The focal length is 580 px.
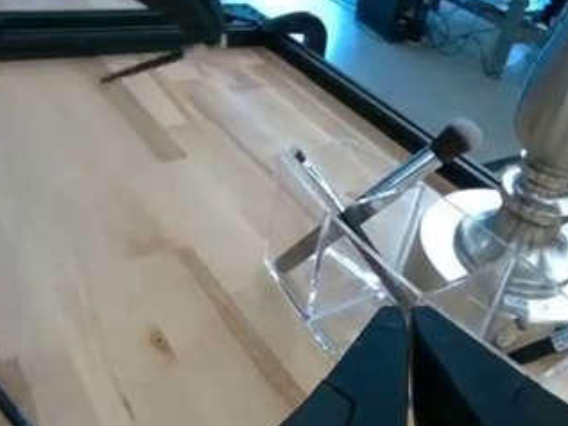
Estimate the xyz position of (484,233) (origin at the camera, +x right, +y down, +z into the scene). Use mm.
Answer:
(121, 12, 339)

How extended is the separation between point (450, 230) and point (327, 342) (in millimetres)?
109

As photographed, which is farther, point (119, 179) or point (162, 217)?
point (119, 179)

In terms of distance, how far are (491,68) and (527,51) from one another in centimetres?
42.8

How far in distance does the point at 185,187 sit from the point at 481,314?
0.23 m

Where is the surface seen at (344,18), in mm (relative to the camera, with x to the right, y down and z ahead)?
(388, -1206, 3641)

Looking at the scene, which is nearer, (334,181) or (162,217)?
(162,217)

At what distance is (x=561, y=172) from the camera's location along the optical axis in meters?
0.30

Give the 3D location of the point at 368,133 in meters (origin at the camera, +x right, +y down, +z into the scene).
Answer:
(0.079, -0.074, 0.540)

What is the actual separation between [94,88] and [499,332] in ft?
1.33

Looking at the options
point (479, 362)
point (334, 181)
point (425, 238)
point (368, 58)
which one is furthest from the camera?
point (368, 58)

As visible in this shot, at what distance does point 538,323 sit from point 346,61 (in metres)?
2.88

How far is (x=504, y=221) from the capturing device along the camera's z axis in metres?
0.33

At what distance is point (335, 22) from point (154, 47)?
10.220 feet

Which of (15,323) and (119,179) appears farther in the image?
(119,179)

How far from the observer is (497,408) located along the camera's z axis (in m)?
0.06

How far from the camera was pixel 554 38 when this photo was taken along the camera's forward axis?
278 mm

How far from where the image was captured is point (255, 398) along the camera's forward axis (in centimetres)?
28.8

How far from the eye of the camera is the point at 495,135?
8.440ft

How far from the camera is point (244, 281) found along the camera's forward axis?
35.6 centimetres

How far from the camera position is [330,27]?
11.272 ft

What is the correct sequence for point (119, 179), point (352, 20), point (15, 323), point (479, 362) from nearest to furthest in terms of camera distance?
point (479, 362) → point (15, 323) → point (119, 179) → point (352, 20)

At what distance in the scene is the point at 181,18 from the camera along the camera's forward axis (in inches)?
13.21
